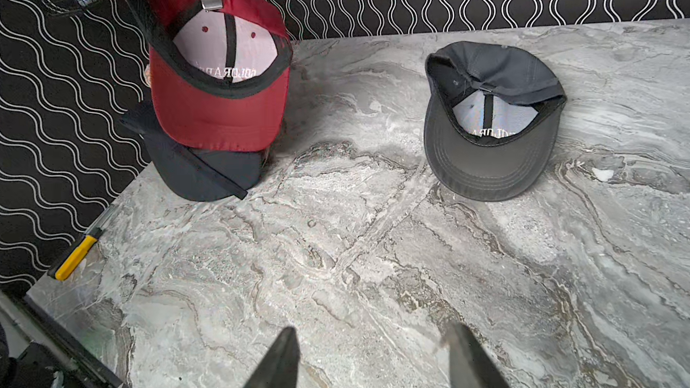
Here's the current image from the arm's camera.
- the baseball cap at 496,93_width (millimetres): 169
